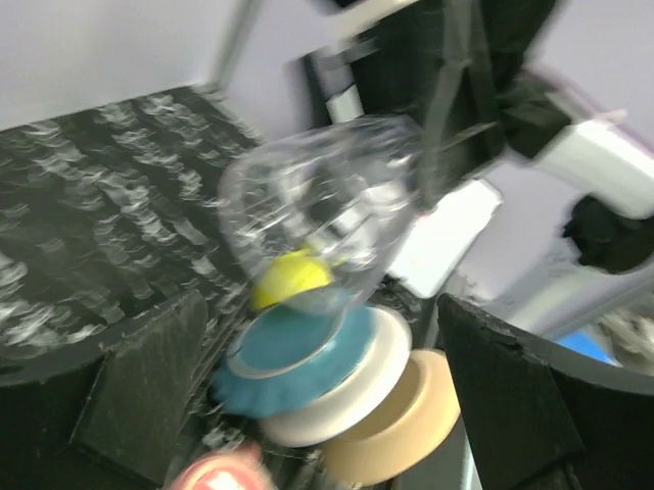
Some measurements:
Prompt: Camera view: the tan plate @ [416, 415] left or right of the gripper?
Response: right

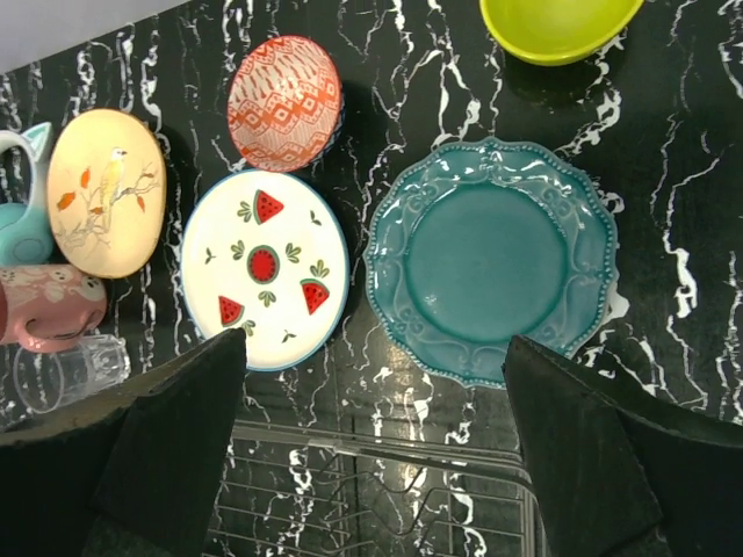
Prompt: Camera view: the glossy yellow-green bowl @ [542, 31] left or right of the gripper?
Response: right

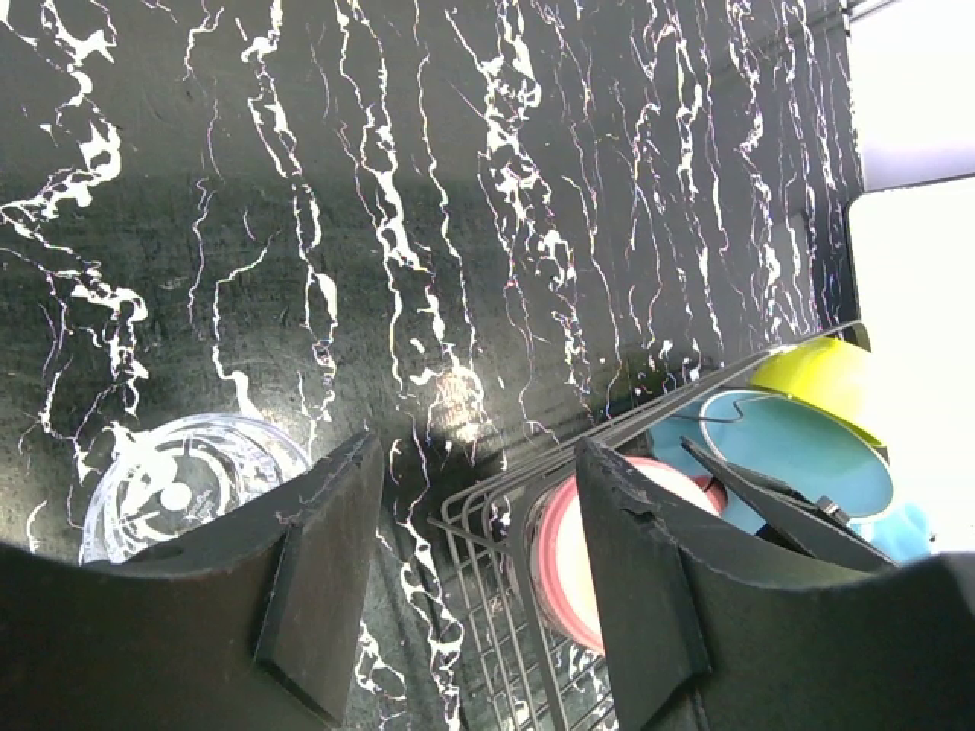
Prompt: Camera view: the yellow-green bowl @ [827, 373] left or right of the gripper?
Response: right

